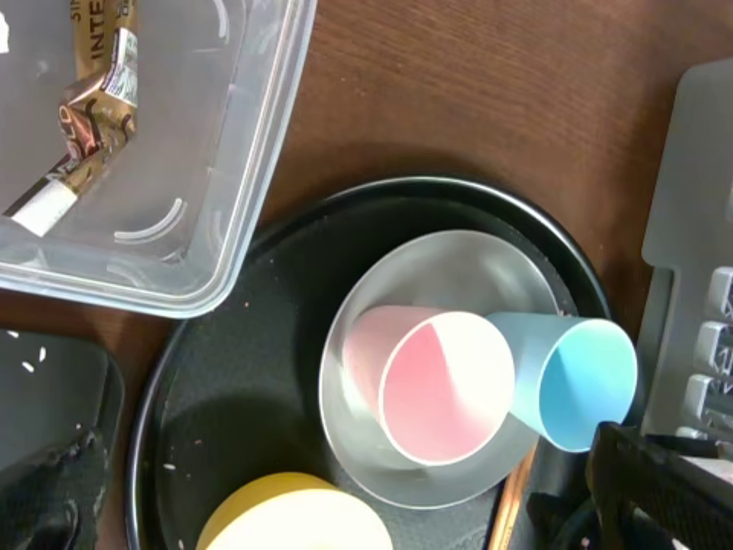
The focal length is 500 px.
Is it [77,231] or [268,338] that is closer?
[77,231]

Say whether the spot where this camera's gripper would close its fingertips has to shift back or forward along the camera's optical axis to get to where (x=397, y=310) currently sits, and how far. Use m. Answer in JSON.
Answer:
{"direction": "forward", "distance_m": 0.194}

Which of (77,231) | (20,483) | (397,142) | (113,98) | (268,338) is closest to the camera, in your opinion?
(20,483)

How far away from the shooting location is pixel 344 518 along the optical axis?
27.6cm

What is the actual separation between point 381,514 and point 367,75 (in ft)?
0.958

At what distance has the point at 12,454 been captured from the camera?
0.248 m

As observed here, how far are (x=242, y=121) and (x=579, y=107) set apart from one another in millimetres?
260

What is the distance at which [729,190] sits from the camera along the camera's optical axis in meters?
0.372

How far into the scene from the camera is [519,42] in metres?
0.355

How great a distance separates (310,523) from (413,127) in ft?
0.811

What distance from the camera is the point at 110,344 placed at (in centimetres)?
26.4

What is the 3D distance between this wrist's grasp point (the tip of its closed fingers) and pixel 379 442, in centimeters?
25.0

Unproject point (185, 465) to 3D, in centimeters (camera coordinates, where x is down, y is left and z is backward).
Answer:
(11.1, 10.5, -28.4)

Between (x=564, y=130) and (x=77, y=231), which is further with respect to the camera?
(x=564, y=130)

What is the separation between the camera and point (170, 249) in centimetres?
26.8

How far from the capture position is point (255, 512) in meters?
0.255

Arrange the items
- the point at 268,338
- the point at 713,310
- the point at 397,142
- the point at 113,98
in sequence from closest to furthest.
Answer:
the point at 113,98 → the point at 268,338 → the point at 397,142 → the point at 713,310

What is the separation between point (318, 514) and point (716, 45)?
0.499 metres

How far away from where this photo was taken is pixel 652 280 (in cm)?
42.2

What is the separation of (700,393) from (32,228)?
16.98 inches

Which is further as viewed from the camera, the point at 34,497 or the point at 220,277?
the point at 220,277

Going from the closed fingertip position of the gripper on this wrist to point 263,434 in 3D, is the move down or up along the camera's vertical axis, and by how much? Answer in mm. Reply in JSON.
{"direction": "down", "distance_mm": 64}

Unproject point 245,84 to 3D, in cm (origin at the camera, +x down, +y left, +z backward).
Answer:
(-10.6, 6.8, -27.3)

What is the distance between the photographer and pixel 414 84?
0.325m

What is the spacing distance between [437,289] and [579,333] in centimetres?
9.2

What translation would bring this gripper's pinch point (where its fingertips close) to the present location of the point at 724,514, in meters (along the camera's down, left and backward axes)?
(-0.003, -0.050, 0.031)

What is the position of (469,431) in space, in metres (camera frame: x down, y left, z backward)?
(0.082, -0.054, -0.260)
